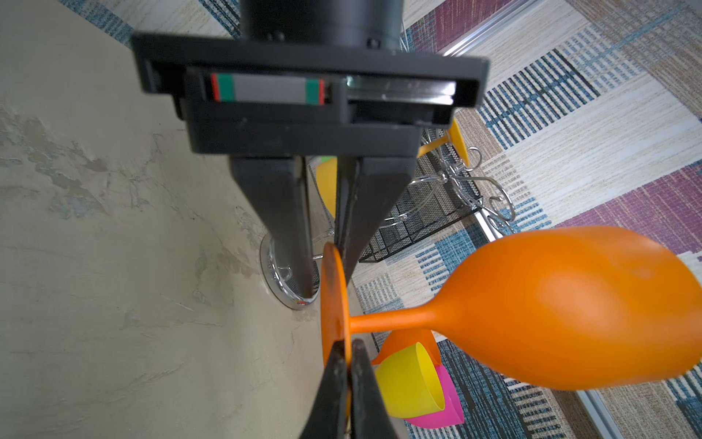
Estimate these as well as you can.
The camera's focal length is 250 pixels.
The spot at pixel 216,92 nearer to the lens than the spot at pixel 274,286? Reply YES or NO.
YES

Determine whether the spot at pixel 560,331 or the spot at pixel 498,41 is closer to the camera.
the spot at pixel 560,331

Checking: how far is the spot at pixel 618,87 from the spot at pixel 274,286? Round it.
83 cm

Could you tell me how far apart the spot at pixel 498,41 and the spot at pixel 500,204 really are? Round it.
42 cm

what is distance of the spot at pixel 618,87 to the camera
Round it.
55 cm

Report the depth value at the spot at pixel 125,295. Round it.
23 cm

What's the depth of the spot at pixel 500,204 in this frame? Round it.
62 cm

